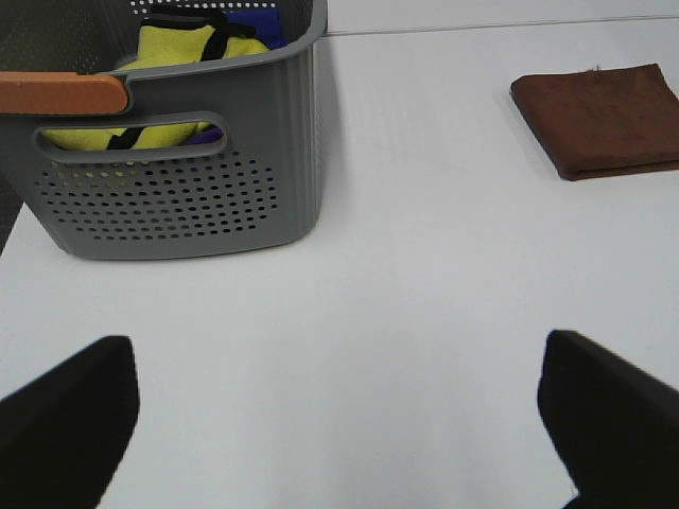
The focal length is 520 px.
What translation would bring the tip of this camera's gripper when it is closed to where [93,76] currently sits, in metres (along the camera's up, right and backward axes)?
(0.116, -0.132, -0.166)

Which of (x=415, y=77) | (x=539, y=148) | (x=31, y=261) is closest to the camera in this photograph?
(x=31, y=261)

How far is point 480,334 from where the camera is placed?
0.39m

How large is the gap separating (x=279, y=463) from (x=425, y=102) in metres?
0.39

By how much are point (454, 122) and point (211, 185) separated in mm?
282

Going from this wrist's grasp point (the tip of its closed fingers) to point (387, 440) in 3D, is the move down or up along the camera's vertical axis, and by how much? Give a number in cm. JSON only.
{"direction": "down", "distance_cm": 10.4}

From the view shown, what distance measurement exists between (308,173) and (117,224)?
0.15 m

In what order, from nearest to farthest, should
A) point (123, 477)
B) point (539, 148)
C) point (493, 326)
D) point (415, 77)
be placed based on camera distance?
point (123, 477) < point (493, 326) < point (539, 148) < point (415, 77)

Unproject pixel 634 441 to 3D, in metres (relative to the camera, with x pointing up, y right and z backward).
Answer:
(-0.035, 0.050, -0.088)

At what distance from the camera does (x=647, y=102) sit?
52.8 centimetres

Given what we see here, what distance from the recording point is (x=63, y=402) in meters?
0.09

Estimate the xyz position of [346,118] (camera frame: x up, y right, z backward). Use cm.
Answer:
(11.9, 0.9, -54.8)

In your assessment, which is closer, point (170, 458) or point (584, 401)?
point (584, 401)

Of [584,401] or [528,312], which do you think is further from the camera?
[528,312]

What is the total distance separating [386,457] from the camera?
334 mm

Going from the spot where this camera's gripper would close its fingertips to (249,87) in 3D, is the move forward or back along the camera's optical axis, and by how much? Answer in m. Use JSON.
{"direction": "forward", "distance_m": 0.184}

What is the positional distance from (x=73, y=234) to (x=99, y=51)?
0.876 ft

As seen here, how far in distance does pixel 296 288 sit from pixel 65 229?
18.0 centimetres

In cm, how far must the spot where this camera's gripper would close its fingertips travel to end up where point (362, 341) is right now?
26.8

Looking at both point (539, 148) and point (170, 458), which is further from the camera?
point (539, 148)

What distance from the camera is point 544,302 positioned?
401mm

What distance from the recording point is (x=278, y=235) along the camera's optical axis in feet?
1.40

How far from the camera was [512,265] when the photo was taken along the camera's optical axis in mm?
423

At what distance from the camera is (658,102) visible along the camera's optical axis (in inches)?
20.76

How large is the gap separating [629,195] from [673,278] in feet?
0.29

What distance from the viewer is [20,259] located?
0.44 meters

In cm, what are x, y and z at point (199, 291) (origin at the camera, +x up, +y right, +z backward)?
(-4.7, -10.9, -41.6)
